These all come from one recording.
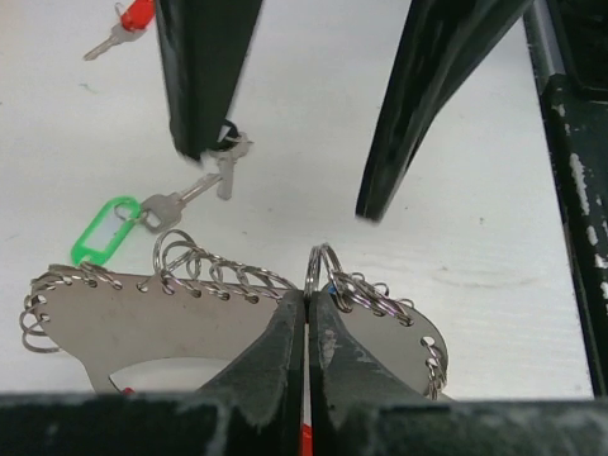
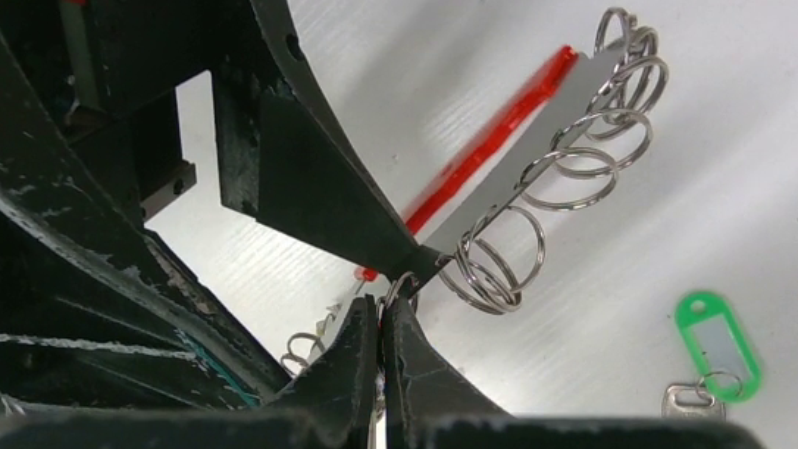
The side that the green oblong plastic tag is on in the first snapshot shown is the left.
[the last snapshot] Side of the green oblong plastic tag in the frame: right.
